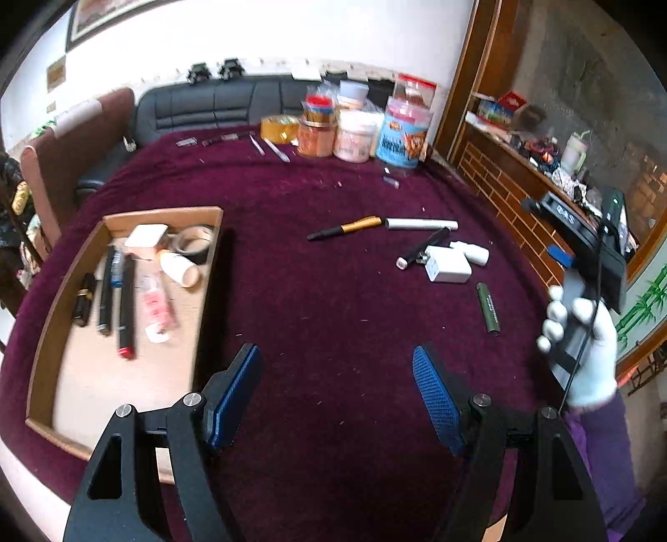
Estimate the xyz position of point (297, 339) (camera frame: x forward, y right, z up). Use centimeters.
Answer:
(23.9, -3.5, -5.6)

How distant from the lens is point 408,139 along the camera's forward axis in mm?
449

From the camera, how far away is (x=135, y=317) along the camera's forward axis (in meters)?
0.21

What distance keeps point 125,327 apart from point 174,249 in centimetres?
11.1

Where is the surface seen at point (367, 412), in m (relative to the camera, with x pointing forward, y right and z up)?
(0.201, 0.028, -0.115)

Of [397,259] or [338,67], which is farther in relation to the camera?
[338,67]

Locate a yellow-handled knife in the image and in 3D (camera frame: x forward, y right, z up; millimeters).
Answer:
(346, 228), at (350, 16, 73)

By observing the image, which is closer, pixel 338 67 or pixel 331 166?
pixel 331 166

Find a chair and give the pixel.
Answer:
(63,138)

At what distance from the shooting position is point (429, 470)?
168 millimetres

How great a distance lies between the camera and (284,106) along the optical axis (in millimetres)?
1203

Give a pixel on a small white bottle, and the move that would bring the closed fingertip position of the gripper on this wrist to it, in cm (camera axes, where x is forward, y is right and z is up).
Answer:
(473,253), offset (22.1, 21.4, 7.7)

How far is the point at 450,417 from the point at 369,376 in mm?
162

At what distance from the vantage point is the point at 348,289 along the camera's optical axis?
290 mm

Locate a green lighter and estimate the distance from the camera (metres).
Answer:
(488,307), 0.292 metres

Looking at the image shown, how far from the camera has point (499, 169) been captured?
36.99 inches

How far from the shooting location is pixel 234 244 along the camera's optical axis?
30.7 cm

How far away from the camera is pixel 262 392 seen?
19.9 cm

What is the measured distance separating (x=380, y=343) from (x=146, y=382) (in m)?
0.23

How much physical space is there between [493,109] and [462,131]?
34.0cm

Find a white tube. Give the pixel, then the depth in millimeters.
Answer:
(421, 224), 386 millimeters

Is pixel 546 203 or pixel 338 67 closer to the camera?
pixel 546 203

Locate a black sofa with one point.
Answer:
(217, 104)
